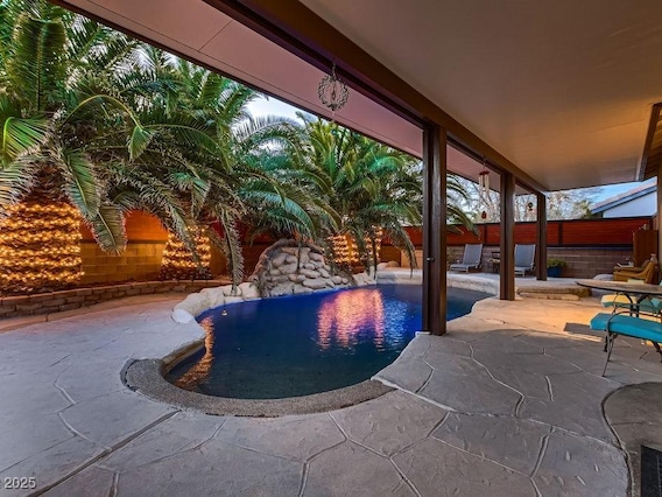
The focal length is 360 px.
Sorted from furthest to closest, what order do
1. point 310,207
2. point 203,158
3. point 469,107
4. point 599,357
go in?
point 310,207
point 203,158
point 469,107
point 599,357

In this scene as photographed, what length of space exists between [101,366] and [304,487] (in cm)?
255

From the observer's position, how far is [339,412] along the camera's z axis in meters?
2.44

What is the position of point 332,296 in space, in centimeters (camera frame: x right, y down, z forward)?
(5, 122, 900)

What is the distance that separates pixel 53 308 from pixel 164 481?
5.40 m

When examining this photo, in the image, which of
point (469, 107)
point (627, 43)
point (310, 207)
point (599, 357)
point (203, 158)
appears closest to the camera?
point (627, 43)

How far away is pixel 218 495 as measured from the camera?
1.67m

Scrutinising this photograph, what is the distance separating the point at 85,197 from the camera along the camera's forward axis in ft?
14.6

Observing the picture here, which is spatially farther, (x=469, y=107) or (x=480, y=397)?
(x=469, y=107)

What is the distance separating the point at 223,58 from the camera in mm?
3121

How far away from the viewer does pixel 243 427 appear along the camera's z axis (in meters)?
2.26

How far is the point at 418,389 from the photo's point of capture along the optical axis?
2.78 metres

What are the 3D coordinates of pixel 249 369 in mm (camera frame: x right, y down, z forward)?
(-874, 1307, 3907)

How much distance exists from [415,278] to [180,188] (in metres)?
7.78

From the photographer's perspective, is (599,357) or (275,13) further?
(599,357)

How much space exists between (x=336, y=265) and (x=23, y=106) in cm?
750

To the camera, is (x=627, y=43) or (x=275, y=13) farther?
(x=627, y=43)

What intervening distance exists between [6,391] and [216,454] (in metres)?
2.03

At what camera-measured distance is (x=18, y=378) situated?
305 cm

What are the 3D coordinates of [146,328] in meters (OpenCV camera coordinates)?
(-2.37, 1.03, 4.69)

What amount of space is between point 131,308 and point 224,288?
210 centimetres

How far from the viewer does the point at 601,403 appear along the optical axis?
2489 millimetres

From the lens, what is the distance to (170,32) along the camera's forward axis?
277cm
